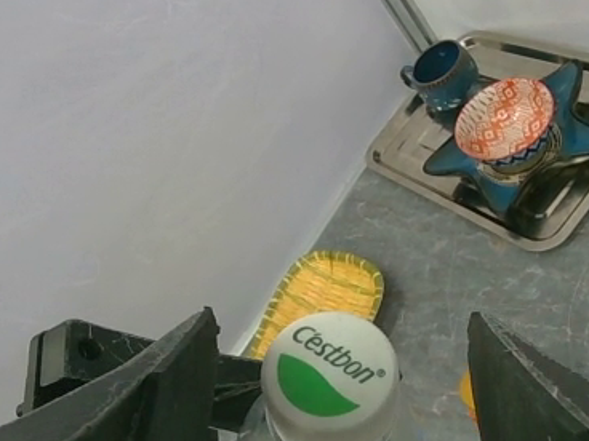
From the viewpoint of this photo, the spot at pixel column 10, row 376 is 75 centimeters away.
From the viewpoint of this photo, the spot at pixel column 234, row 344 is 93 centimeters away.
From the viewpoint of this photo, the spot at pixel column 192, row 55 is 78 centimeters away.
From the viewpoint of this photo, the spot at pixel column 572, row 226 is 64 centimeters away.
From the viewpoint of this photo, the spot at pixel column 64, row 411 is 9 centimeters away.
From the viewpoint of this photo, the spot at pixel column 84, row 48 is 71 centimeters away.
